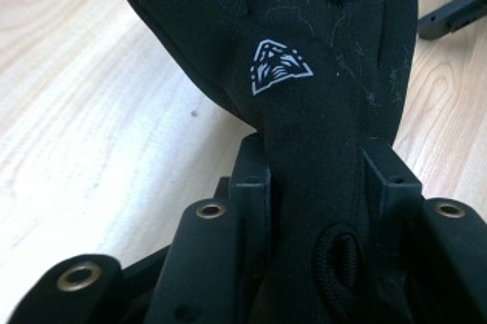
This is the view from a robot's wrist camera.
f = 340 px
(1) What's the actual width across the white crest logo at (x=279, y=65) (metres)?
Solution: around 0.015 m
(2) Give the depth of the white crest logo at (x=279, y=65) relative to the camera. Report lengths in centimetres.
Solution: around 9.7 cm
